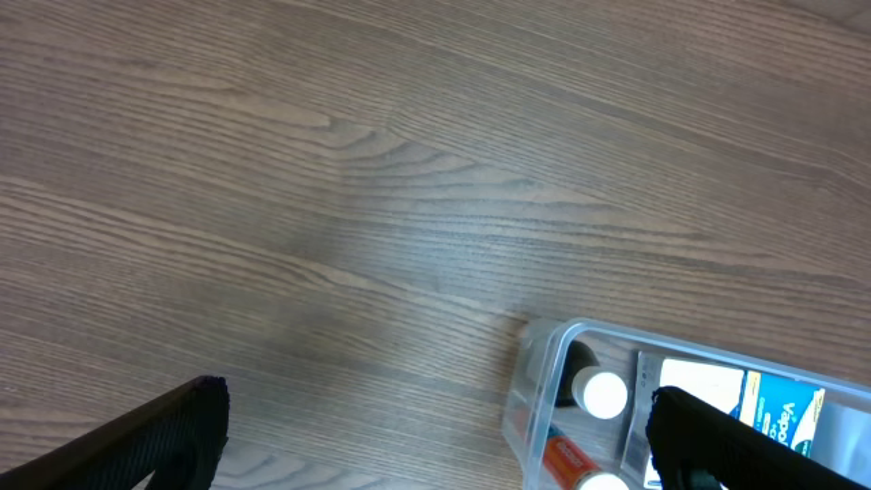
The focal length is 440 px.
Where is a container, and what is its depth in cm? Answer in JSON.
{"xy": [841, 441], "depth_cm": 38.4}
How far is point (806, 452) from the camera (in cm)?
38.9
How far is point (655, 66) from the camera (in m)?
0.424
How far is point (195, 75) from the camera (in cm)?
36.0
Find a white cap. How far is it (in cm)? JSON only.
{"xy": [600, 392], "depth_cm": 28.0}
